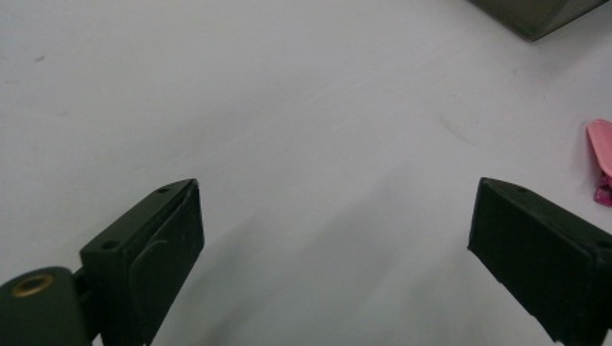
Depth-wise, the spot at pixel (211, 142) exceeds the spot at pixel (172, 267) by 0.07 m.
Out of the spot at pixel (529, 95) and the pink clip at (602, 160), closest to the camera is the pink clip at (602, 160).
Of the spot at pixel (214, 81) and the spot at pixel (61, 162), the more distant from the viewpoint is the spot at pixel (214, 81).
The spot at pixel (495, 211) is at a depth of 0.08 m.
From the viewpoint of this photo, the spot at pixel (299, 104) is 0.16 m away.
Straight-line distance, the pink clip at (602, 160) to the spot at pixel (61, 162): 0.24 m.
